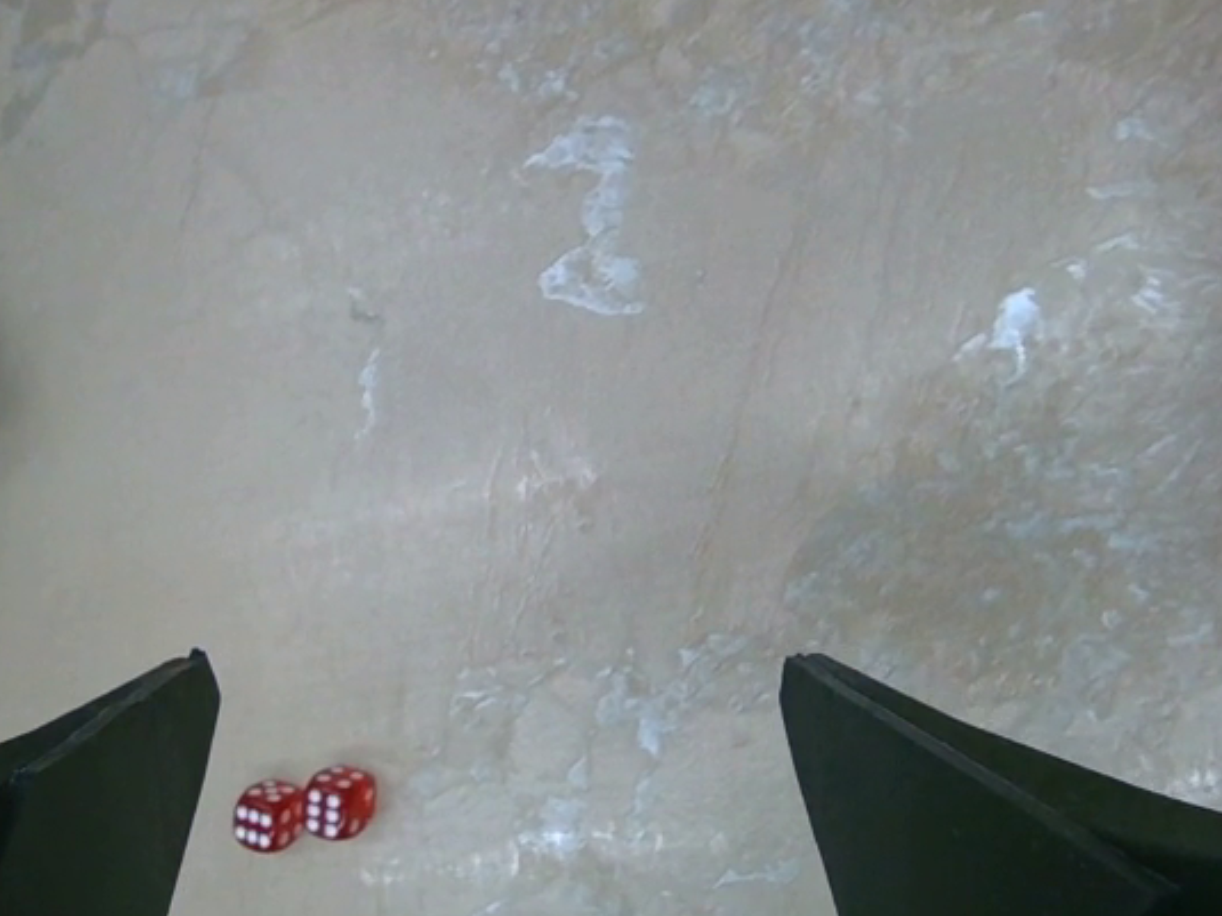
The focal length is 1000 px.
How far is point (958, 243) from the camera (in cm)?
25.5
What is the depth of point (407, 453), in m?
0.318
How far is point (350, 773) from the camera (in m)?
0.323
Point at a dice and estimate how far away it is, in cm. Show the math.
Location: (336, 786)
Edges: (340, 766), (340, 839)
Size in the image = 839 − 766 = 73 px
Real size ≈ 2.2 cm
Distance = focal length × real size / size in the image = 1000 × 2.2 / 73 = 30.1 cm
